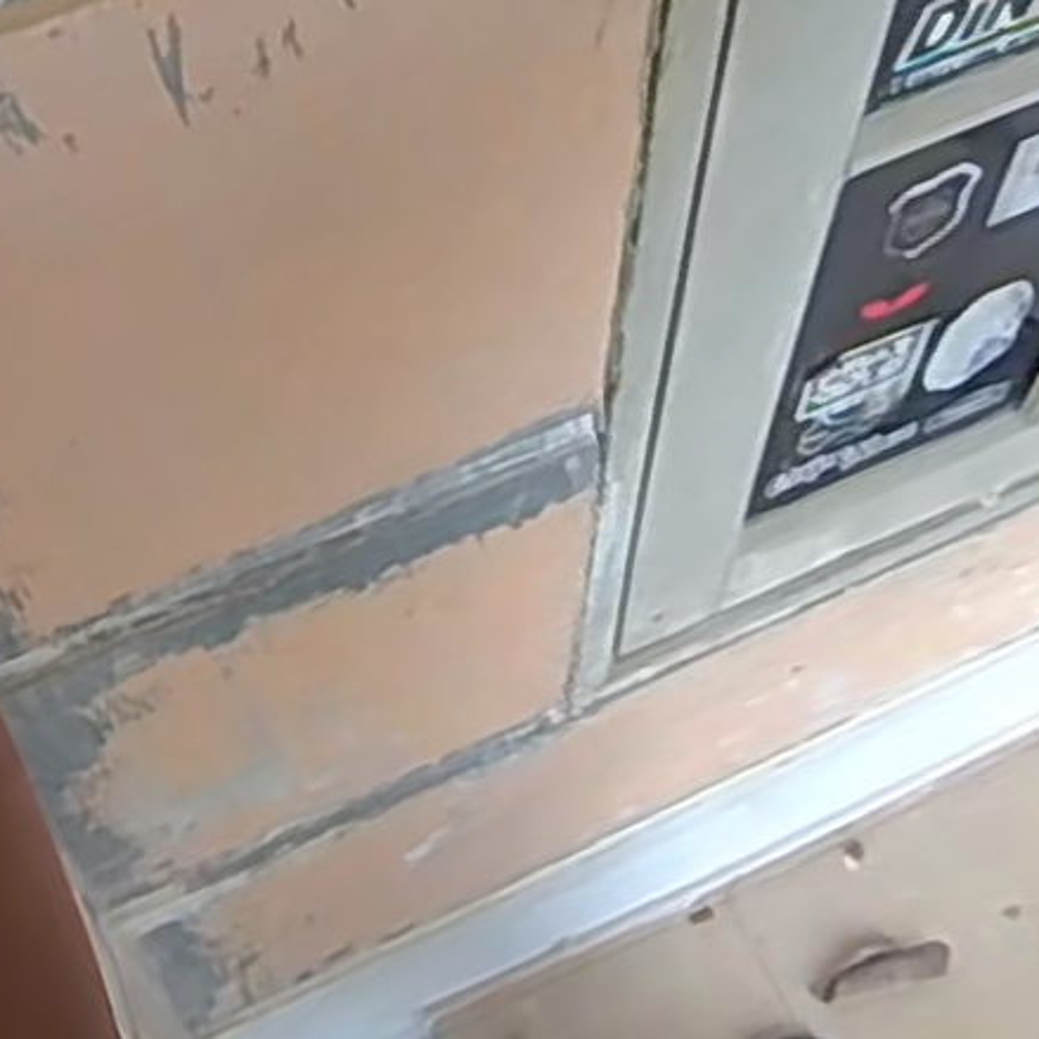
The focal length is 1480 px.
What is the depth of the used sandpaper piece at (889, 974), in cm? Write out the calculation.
Edge pixels: (811, 985), (951, 952)
Physical size: about 14.5 cm
Size in the image = sqrt((951 - 811)^2 + (985 - 952)^2) = 144 px
Distance from the camera = focal length * physical size / size in the image = 1480 * 14.5 / 144 = 149.0 cm
